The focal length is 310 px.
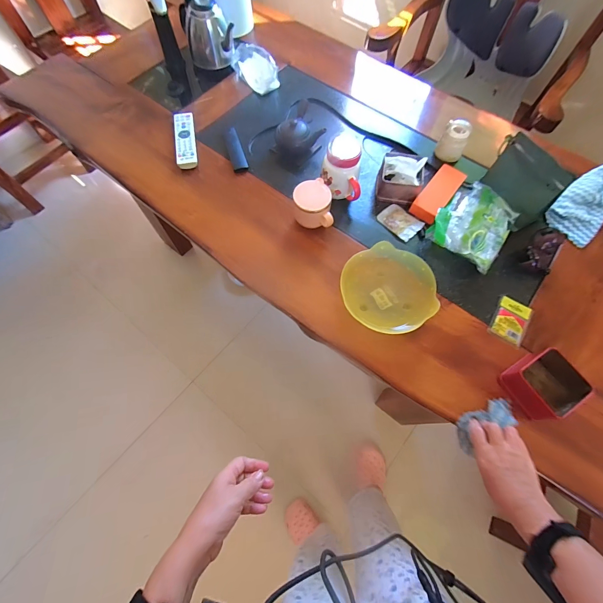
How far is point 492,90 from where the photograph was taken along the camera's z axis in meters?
1.273

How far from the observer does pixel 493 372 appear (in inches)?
24.25

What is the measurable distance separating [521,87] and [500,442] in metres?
1.327

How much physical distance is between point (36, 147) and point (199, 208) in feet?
6.260

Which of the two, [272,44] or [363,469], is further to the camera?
[363,469]

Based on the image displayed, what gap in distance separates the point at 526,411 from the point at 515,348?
120mm

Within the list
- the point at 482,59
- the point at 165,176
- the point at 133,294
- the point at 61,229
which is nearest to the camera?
the point at 165,176

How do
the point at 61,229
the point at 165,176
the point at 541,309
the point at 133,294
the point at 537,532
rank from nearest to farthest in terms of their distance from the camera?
the point at 537,532 < the point at 541,309 < the point at 165,176 < the point at 133,294 < the point at 61,229

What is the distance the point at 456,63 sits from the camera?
129.3 cm

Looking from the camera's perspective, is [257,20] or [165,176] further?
[257,20]

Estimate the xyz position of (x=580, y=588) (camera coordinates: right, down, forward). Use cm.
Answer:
(30.6, 31.5, 34.4)

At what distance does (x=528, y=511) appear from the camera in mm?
453

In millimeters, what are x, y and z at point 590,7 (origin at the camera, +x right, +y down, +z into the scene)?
(1011, -1029, 1099)

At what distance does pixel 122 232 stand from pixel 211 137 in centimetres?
154.8

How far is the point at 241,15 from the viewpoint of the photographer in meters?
0.960

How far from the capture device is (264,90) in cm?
90.7

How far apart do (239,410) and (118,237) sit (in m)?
1.539

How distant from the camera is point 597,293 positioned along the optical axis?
0.677m

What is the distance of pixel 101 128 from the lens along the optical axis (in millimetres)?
860

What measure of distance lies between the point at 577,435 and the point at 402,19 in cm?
139.9

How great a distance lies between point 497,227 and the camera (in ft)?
2.241

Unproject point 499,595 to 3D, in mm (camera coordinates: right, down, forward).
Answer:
(686, 1017, 1087)
